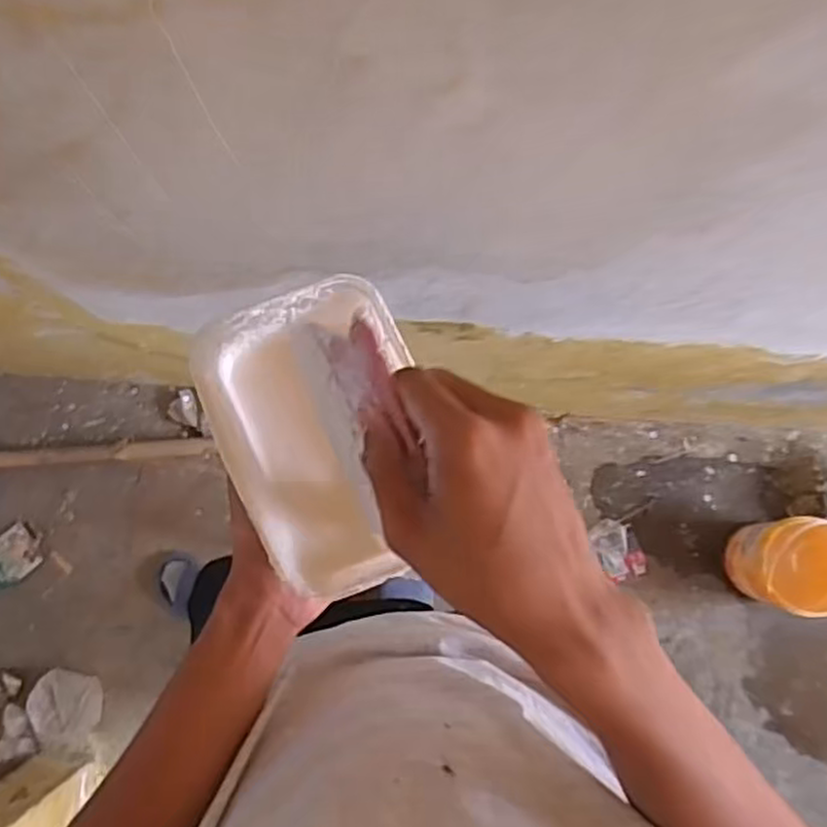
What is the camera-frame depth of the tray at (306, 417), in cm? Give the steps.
Opposite edges: (327, 277), (325, 600)
Physical span parallel to the image plane ~ 19.0 cm
Span in pixels = sqrt((327 - 325)**2 + (600 - 277)**2) = 323 px
Focal length ~ 750 px
Depth = focal length * physical span / span in pixels = 750 * 19.0 / 323 = 44.1 cm
